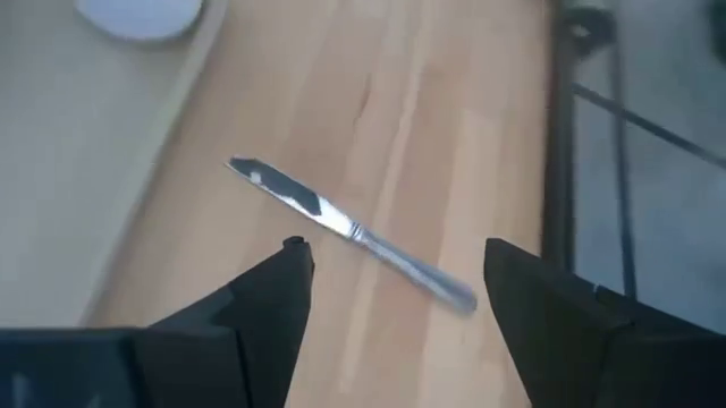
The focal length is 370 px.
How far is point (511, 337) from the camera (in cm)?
9.0
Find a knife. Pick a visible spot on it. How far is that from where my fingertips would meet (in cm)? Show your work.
Where the fingertips would meet: pixel (396, 266), depth ≈ 10.9 cm
Knife: pixel (353, 231), depth ≈ 27.2 cm
Ahead = object depth - fingertip depth = 27.2 - 10.9 = 16.3 cm
Right of the fingertips ≈ -1.6 cm
Down from the fingertips ≈ 0.2 cm
Straight-line distance = √(ahead² + right² + down²) = √(16.3² + (-1.6)² + 0.2²) = 16.4 cm
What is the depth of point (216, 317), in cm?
6.3
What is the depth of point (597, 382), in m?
0.062
